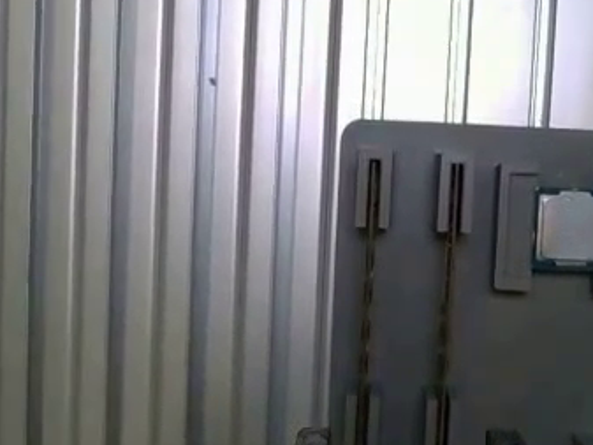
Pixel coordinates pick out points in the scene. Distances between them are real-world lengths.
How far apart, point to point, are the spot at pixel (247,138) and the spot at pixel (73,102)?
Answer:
3.4 in.
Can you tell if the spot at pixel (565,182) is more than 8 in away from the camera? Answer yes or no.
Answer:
Yes.
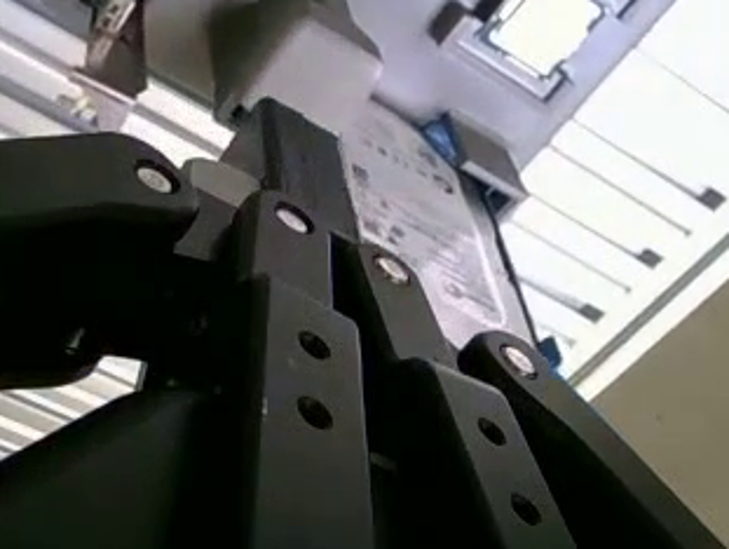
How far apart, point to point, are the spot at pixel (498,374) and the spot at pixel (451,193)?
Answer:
9.8 in.
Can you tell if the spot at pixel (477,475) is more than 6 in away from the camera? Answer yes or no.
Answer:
No.
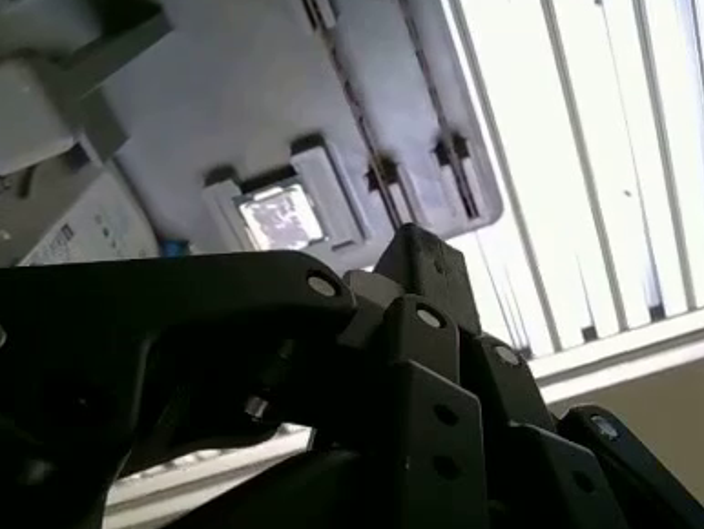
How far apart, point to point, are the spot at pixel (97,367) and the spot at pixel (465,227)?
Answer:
12.1 in.
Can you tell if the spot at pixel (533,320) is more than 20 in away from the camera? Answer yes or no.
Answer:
No.
